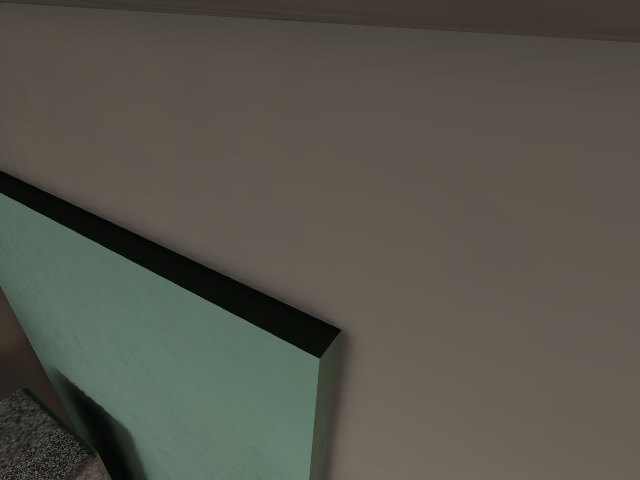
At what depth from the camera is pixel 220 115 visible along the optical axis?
1.182 ft

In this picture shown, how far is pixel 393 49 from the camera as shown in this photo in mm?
251

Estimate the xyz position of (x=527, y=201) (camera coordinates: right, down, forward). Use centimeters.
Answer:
(14.7, -2.7, 24.8)

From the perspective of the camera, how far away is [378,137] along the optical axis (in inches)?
11.18

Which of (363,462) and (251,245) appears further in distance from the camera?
(363,462)

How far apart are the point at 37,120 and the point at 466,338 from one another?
2.288 feet

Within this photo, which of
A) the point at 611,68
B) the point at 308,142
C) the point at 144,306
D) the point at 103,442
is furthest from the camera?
the point at 103,442

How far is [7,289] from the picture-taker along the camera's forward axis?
937 mm

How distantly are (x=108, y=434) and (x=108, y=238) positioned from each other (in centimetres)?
85.3

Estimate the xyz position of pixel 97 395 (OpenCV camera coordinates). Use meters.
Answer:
(-0.590, 0.412, 0.925)

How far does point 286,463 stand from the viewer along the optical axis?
514mm

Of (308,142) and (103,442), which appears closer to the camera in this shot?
(308,142)

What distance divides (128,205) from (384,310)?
0.415 metres

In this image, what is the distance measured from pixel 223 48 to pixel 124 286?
0.394 meters

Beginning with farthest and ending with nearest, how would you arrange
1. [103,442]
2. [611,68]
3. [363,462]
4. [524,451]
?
1. [103,442]
2. [363,462]
3. [524,451]
4. [611,68]

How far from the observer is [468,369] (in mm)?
336

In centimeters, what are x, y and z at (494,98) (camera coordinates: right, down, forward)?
(11.6, -9.4, 23.2)

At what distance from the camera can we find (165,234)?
511 millimetres

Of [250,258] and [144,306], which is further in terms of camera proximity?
[144,306]

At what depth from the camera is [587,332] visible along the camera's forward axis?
0.870 ft

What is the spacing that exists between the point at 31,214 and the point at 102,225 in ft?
0.523

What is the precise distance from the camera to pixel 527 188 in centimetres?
24.5

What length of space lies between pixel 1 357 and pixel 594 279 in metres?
1.515
